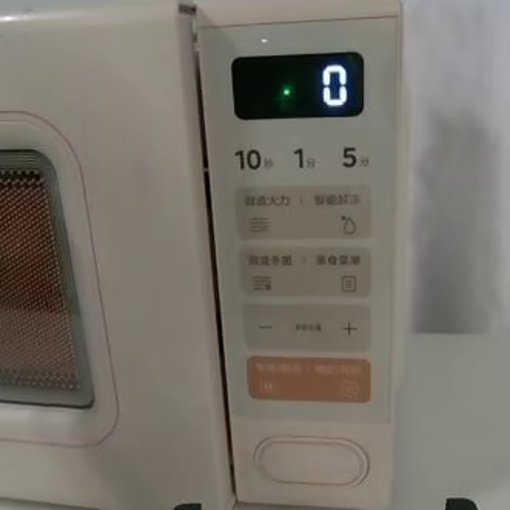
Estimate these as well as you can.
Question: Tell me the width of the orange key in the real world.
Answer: 0.9 inches

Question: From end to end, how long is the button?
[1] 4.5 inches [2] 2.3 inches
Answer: [2]

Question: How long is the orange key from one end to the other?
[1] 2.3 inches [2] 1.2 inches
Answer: [1]

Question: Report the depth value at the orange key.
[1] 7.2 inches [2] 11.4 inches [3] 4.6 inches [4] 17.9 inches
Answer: [2]

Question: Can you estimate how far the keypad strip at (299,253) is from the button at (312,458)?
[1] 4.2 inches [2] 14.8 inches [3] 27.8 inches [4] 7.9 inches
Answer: [1]

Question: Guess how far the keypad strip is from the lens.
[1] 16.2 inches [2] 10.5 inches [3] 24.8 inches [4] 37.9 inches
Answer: [2]

